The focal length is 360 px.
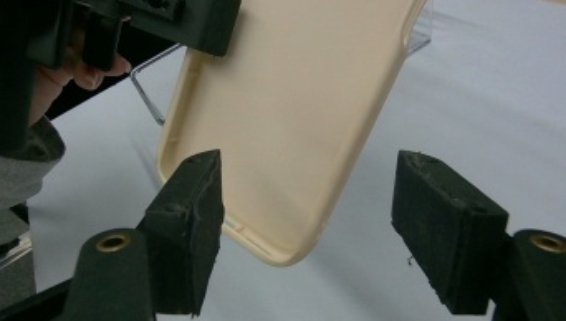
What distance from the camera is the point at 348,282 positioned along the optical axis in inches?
8.25

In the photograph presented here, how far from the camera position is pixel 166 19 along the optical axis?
134mm

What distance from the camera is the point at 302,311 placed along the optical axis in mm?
205

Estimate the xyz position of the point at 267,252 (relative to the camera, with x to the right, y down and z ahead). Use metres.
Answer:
(-0.006, 0.035, 0.138)

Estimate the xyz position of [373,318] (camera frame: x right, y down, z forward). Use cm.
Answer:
(4.8, 8.4, 19.3)

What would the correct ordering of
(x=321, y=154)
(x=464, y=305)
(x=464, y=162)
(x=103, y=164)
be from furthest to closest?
(x=103, y=164), (x=464, y=162), (x=321, y=154), (x=464, y=305)

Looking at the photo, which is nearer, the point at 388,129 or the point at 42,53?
the point at 42,53

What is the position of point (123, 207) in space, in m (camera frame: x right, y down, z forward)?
(-0.134, 0.040, 0.300)

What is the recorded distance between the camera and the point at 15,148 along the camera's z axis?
188mm

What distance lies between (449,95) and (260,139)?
0.207 meters

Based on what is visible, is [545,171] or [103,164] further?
[103,164]

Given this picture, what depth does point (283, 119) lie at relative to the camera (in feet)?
0.438

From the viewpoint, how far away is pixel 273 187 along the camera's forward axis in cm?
13.8

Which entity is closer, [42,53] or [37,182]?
[42,53]

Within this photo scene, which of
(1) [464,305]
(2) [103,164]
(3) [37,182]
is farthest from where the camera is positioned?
(2) [103,164]

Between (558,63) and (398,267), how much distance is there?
21.2 cm

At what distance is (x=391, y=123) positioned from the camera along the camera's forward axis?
0.925ft

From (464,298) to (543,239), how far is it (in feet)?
0.060

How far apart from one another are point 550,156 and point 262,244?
200mm

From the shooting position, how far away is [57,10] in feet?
0.474

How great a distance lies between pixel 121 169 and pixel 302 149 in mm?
258

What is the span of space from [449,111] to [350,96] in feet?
0.612

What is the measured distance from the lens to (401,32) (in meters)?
0.108
